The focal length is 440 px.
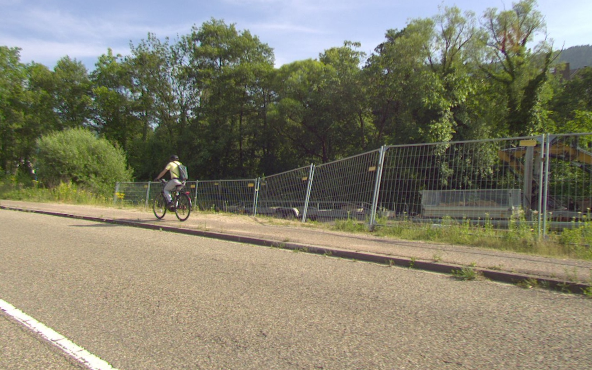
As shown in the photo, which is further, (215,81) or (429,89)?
(215,81)

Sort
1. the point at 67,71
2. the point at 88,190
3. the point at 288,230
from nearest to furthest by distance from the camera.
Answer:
the point at 288,230 → the point at 88,190 → the point at 67,71

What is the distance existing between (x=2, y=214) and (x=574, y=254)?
1823 centimetres

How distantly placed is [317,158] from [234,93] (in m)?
8.50

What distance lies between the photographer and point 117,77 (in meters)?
39.8

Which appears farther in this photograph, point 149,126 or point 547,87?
point 149,126

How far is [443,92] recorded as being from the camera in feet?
70.4

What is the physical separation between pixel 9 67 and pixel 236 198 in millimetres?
32162

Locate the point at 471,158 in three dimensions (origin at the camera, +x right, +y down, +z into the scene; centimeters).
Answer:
(958, -139, 2348)

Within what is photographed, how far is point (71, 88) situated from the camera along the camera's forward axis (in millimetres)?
40853

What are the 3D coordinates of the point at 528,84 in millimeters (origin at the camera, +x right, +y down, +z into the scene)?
(12639, -5333, 23236)

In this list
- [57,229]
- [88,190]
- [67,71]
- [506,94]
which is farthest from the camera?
[67,71]

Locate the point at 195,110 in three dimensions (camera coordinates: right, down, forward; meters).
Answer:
(-7.73, -5.58, 33.74)

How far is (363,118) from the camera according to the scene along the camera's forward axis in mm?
33584

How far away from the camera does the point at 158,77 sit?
3527 centimetres

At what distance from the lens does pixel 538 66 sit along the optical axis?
22.9 metres

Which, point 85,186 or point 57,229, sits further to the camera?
point 85,186

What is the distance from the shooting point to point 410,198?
86.2 feet

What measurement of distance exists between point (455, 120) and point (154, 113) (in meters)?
26.1

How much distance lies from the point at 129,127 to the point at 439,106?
96.5 ft

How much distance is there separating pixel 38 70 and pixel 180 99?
21642 mm

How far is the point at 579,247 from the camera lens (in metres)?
6.90

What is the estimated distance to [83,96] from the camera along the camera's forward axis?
39574mm
